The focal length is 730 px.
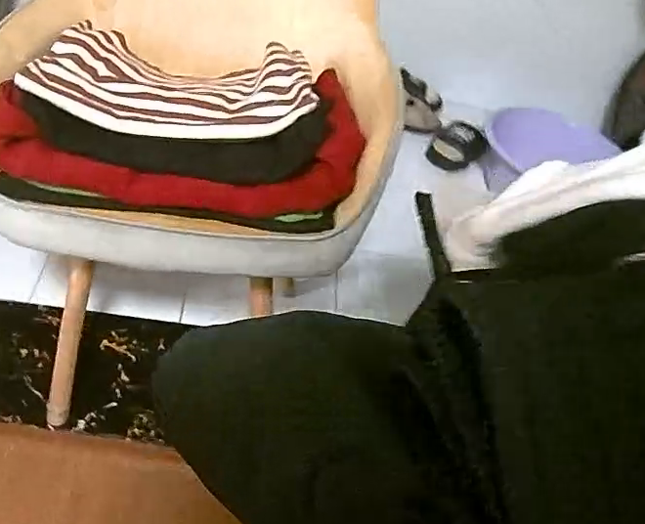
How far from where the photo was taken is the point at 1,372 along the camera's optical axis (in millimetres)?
1122

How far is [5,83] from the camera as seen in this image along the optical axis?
0.77m

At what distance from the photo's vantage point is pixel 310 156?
803mm

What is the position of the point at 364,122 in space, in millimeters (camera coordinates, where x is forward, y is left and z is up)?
(844, -47, 164)

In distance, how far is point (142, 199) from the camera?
0.80m

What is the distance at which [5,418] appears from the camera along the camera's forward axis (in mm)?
1058

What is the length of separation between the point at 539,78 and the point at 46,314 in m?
1.65

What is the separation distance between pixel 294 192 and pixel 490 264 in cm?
23.0

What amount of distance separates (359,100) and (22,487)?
71.6 cm

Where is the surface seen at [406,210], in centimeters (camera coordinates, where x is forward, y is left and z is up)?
(176.3, -20.0, 12.6)

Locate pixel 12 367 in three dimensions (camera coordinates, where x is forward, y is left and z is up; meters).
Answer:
(1.135, 0.521, -0.158)

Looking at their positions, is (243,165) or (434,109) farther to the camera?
(434,109)

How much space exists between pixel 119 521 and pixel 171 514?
77mm

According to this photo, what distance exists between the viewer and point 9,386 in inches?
43.48

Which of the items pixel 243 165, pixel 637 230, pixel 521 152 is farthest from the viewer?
pixel 521 152

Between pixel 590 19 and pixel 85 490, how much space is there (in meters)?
1.91

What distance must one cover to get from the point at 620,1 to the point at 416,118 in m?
0.75

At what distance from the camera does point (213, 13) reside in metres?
1.02

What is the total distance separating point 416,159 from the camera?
1.94 m

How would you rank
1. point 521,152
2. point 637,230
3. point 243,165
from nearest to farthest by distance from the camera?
point 637,230, point 243,165, point 521,152

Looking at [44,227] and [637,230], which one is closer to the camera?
[637,230]

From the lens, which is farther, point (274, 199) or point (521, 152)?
point (521, 152)

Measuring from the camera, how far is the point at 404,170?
1.90 metres
